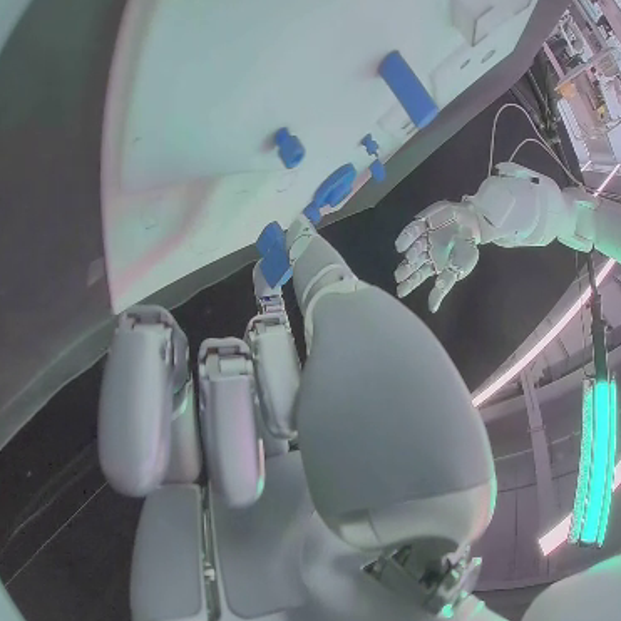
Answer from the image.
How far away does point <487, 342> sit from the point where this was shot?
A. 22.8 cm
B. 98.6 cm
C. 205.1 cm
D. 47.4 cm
B.
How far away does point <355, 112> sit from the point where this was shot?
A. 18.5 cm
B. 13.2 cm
B.
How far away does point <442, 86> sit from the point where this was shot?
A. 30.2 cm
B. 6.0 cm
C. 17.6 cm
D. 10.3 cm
C.
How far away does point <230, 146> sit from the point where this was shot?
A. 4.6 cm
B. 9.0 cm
B.
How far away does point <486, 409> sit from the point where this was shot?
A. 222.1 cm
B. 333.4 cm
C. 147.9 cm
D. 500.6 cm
A.
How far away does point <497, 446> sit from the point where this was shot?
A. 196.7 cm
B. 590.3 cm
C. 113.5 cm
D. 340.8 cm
A.
